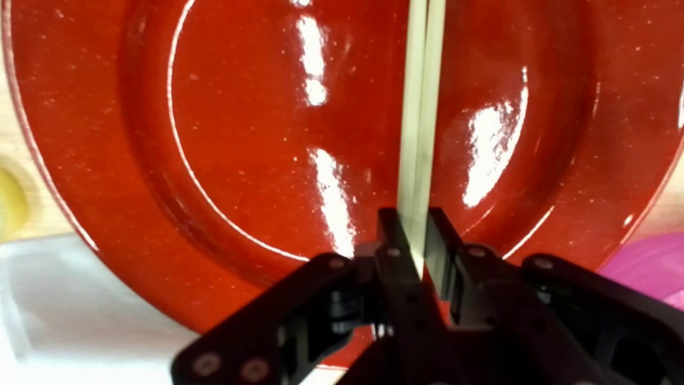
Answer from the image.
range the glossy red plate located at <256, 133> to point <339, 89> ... 41mm
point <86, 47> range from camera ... 143mm
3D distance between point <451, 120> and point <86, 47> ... 144mm
